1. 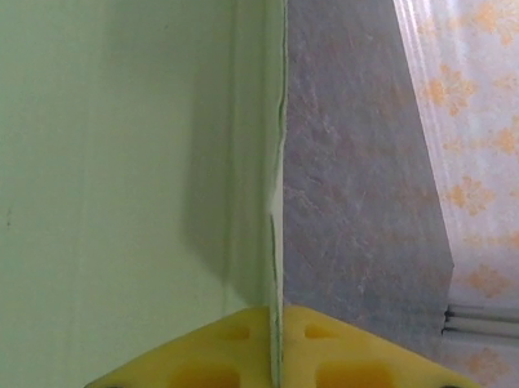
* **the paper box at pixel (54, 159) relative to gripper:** left: 67 mm; up: 3 mm; forward: 63 mm
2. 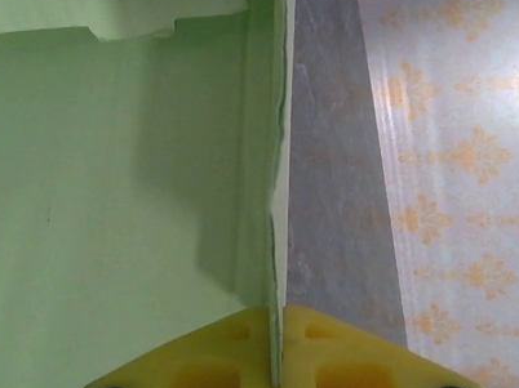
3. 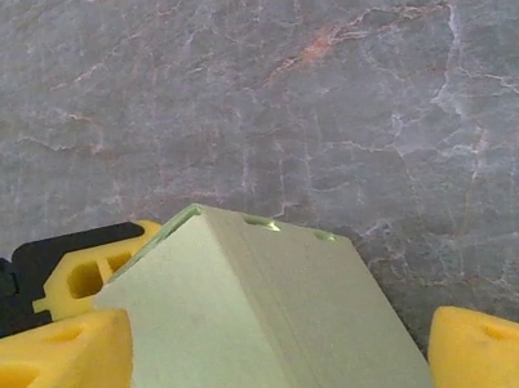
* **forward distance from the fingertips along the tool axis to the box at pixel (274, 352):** 9 mm
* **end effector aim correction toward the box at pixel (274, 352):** left: 1 mm; down: 16 mm
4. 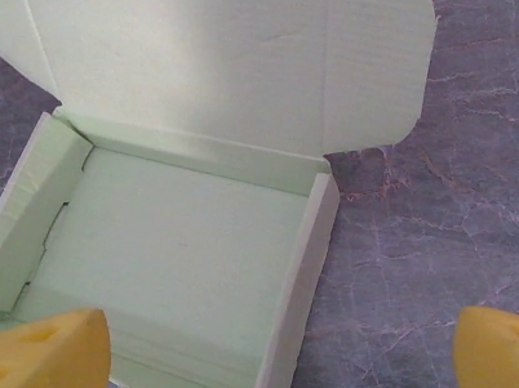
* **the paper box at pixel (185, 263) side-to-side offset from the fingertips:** left: 47 mm
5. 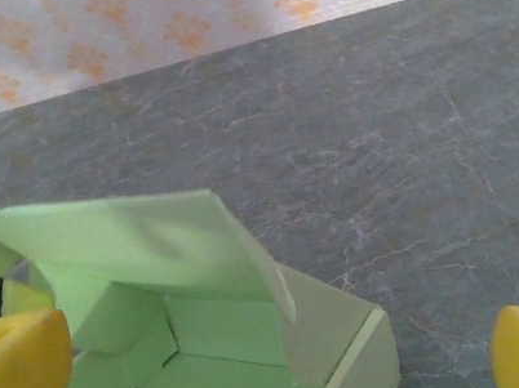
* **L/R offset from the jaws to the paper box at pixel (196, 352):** left: 47 mm
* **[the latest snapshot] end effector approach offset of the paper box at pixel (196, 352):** 138 mm
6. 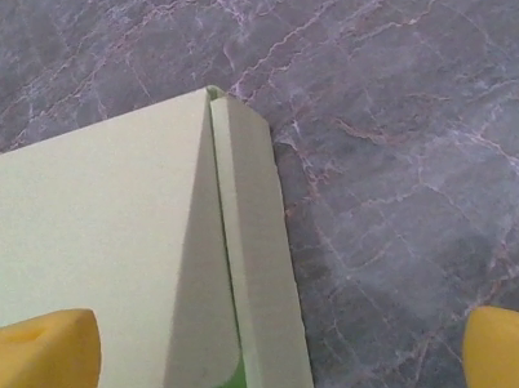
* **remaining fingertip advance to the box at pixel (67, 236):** 56 mm
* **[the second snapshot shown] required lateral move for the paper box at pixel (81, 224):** left
